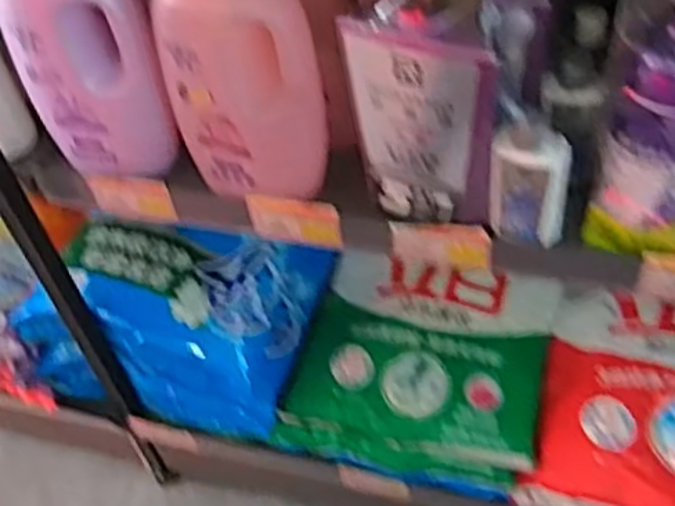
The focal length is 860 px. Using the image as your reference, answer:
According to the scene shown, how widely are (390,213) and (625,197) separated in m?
0.17

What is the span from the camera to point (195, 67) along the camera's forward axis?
0.60m

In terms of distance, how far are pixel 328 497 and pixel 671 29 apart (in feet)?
2.43

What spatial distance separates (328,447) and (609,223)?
40.6cm

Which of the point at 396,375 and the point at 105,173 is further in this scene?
the point at 396,375

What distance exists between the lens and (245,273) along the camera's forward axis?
2.888ft

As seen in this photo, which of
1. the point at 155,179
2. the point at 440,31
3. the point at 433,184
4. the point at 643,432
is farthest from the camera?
the point at 643,432

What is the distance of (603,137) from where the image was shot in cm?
57.5

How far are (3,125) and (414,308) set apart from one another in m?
0.45

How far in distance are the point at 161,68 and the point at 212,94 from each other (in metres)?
0.05

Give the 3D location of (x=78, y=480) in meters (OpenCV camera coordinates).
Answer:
(-0.337, 0.296, 1.127)

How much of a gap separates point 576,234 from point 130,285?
1.466 ft

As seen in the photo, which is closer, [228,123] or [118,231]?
[228,123]

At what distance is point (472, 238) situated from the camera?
0.63 metres

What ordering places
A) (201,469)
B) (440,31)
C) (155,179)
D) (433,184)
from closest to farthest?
(440,31)
(433,184)
(155,179)
(201,469)

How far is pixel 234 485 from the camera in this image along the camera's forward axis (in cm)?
106.9

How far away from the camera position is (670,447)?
81.6 centimetres

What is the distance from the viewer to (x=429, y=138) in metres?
0.59

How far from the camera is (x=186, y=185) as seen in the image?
0.71 metres

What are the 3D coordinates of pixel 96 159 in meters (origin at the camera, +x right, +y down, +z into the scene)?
(-0.196, -0.076, 0.705)

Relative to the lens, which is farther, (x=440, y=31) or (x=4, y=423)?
(x=4, y=423)

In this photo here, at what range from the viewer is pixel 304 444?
886 millimetres

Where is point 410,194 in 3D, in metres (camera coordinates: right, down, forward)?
(0.053, -0.043, 0.633)
